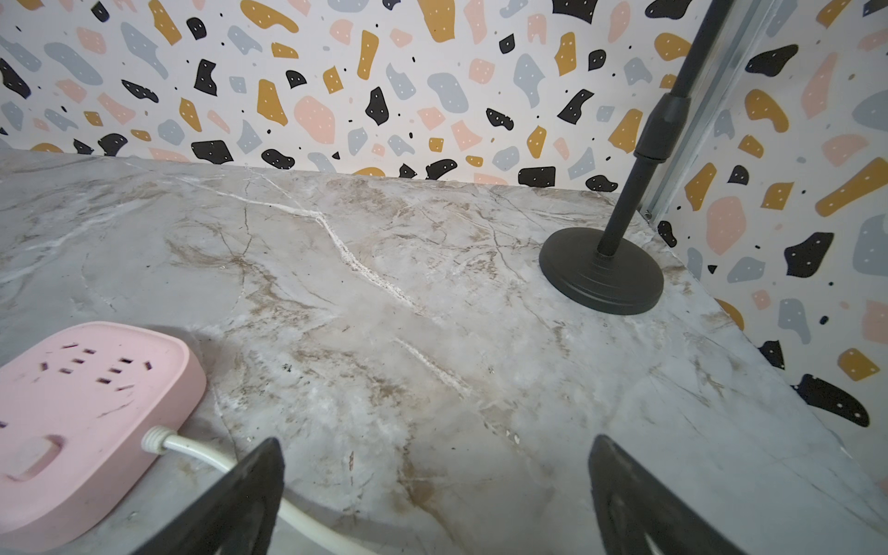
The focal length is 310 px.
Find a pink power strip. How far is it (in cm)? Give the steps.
Pixel: (106, 380)
Edge pixels: (102, 322), (102, 517)
Span in the image = 517 - 322 = 195 px
Real span ≈ 10.5 cm
Distance = focal length × real span / span in the image = 310 × 10.5 / 195 = 16.7 cm
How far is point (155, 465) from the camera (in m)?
0.17
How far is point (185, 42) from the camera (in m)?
0.40
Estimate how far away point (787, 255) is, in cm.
28.5
